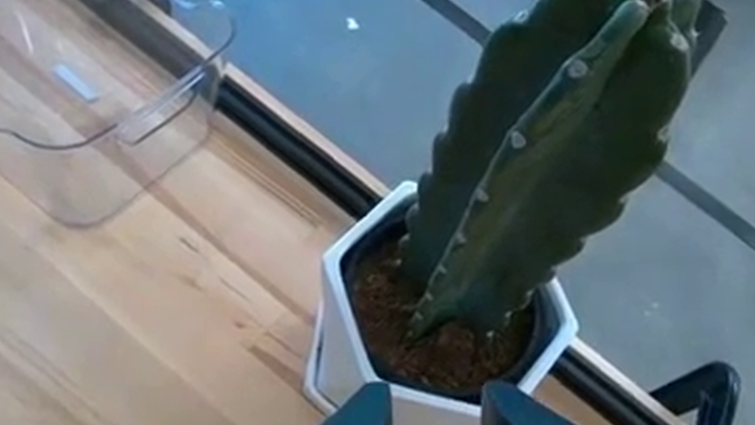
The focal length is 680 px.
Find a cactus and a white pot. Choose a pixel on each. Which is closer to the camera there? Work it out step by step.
Cactus: at (549, 144), depth: about 21.5 cm
White pot: at (434, 417), depth: about 35.6 cm
Comparison: 21.5 < 35.6
Closer: cactus
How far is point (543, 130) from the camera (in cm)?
20.1
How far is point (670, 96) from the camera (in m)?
0.187
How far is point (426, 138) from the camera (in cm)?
175.0
